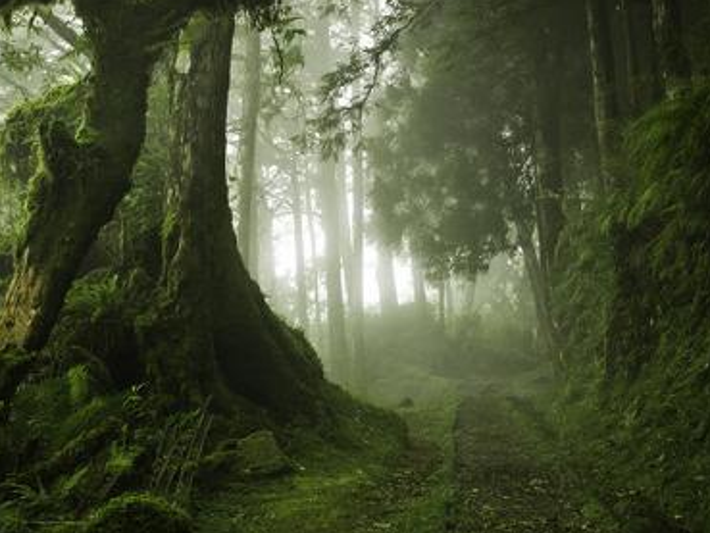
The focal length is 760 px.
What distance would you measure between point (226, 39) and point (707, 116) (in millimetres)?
6179

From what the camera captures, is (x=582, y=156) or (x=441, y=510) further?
(x=582, y=156)

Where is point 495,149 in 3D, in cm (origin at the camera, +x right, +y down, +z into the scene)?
(354, -295, 1915)

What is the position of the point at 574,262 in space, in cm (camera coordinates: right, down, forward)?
(416, -7, 1433)

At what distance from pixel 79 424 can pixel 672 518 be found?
17.7 feet

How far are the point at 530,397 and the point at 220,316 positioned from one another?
942cm

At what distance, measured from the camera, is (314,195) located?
128ft

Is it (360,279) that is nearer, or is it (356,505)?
(356,505)

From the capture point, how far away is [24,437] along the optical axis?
6664 mm

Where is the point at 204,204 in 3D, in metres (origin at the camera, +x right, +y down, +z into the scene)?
(-1.92, -0.79, 9.82)

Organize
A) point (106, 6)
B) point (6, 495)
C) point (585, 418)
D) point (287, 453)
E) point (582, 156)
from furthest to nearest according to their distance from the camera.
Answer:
1. point (582, 156)
2. point (585, 418)
3. point (287, 453)
4. point (106, 6)
5. point (6, 495)

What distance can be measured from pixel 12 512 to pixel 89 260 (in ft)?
22.4

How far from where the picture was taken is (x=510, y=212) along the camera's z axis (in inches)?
753

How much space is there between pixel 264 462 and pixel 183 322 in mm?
2049

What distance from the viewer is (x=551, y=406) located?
560 inches

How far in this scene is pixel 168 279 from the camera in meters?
9.49

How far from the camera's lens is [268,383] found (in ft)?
33.1

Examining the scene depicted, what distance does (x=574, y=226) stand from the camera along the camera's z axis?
48.2 ft

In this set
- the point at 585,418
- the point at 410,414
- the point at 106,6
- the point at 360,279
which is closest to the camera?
the point at 106,6

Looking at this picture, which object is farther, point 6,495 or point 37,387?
point 37,387

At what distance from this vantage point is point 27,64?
42.0 feet

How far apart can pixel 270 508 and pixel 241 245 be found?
13.6m

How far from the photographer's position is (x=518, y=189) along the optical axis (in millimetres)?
18922
